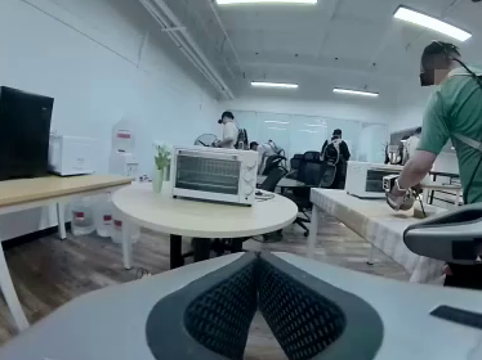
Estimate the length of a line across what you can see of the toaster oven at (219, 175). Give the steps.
True size ~ 46.0 cm
Endpoints: (170, 170), (255, 179)
Size in the image = sqrt((255 - 170)**2 + (179 - 170)**2) = 85 px
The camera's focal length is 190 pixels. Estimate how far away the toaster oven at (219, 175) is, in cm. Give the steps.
Distance = focal length * true size / size in the image = 190 * 46.0 / 85 = 102.8 cm
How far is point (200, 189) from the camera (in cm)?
100.4
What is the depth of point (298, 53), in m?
5.452
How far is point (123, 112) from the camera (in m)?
2.553
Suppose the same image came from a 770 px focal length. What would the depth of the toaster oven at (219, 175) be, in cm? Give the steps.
Distance = focal length * true size / size in the image = 770 * 46.0 / 85 = 416.7 cm
